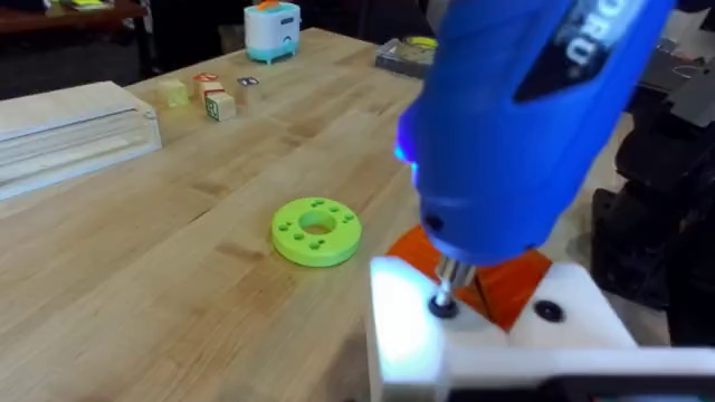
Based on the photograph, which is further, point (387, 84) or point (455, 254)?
point (387, 84)

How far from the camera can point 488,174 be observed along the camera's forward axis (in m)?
0.094

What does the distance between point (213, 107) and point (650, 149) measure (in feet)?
1.717

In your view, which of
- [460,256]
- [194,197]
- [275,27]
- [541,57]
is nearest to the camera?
[541,57]

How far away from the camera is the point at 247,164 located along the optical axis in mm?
507

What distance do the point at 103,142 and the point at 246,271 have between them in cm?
25.9

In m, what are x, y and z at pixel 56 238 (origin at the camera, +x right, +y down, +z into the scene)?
(-0.273, 0.031, 0.372)

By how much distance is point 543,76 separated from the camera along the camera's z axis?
82 mm

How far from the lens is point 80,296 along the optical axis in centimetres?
32.5

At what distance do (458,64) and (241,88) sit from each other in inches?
23.34

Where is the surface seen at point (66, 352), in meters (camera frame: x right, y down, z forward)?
(-0.204, 0.104, 0.287)

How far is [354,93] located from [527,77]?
0.676 meters

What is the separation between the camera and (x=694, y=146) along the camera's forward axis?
0.349 meters

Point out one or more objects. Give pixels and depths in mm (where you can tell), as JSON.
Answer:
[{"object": "lime-green disc", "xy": [316, 232], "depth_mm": 419}, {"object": "white holder", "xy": [403, 334]}, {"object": "dark screw", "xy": [444, 304]}]

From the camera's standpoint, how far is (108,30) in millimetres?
3446

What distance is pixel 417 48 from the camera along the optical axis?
876mm

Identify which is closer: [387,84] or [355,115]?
[355,115]

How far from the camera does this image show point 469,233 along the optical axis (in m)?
0.106
